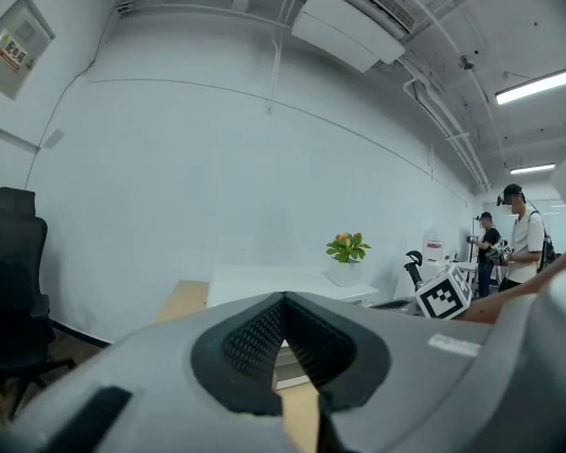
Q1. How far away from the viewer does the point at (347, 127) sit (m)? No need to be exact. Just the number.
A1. 1.35

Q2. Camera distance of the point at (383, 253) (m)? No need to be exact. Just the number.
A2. 1.57

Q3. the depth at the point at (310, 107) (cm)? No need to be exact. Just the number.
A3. 121

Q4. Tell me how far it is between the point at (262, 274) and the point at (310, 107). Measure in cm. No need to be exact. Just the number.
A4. 142

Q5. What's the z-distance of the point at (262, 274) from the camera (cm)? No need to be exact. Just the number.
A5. 45

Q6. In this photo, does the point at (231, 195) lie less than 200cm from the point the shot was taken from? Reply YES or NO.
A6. YES

